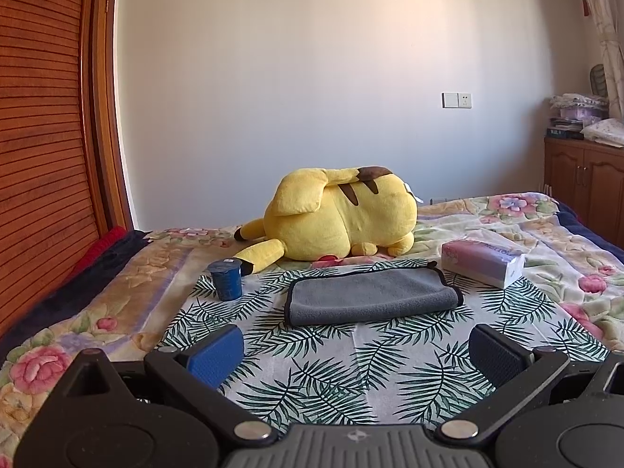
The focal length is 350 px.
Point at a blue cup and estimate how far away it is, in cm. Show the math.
Pixel: (226, 280)
Edges: (223, 259), (226, 301)
Size in pixels = √((226 − 223)² + (301 − 259)²) = 42 px
Physical size ≈ 8.1 cm
Distance from the camera = focal length × physical size ÷ size in pixels = 350 × 8.1 ÷ 42 = 67.5 cm
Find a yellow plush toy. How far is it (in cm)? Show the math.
Pixel: (336, 219)
Edges: (319, 167), (329, 258)
Size in pixels = √((329 − 319)² + (258 − 167)²) = 92 px
Physical size ≈ 22.7 cm
Distance from the camera = focal length × physical size ÷ size in pixels = 350 × 22.7 ÷ 92 = 86.4 cm
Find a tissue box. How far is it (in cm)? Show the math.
Pixel: (482, 261)
Edges: (478, 282), (485, 243)
Size in pixels = √((485 − 478)² + (282 − 243)²) = 40 px
Physical size ≈ 7.8 cm
Distance from the camera = focal length × physical size ÷ size in pixels = 350 × 7.8 ÷ 40 = 68.2 cm
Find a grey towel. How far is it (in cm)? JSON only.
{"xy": [371, 297], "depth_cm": 61.9}
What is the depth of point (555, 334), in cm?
47.4
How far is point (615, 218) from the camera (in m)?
1.339
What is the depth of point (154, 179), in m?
1.764
